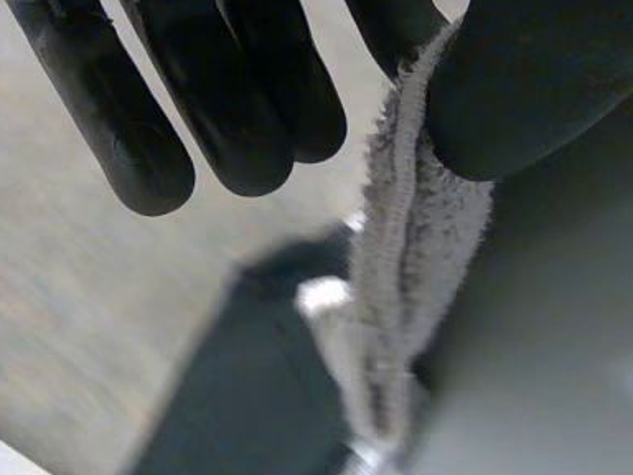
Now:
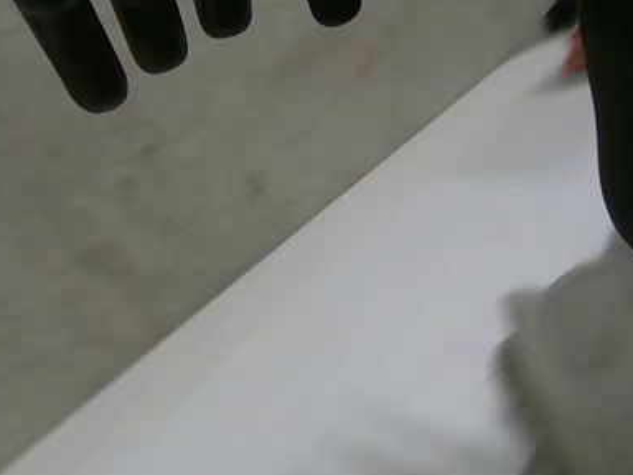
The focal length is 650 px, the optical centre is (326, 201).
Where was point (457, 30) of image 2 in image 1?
out of view
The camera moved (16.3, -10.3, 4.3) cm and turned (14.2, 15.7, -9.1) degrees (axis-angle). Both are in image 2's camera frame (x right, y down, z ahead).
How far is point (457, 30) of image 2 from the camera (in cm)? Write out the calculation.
Same point in image 1: out of view, so can't triangulate
Depth by eye ≈ 87.7 cm
